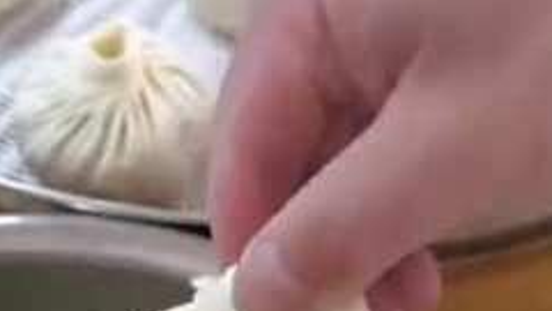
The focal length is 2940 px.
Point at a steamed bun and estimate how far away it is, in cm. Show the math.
Pixel: (116, 118)
Endpoints: (21, 77), (205, 160)
Apparent span = √((205 - 21)² + (160 - 77)²) = 202 px
Actual span ≈ 4.9 cm
Depth = focal length · actual span / apparent span = 2940 · 4.9 / 202 = 71.3 cm
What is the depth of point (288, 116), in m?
0.555
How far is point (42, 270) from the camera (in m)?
0.658
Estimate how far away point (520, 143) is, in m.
0.540
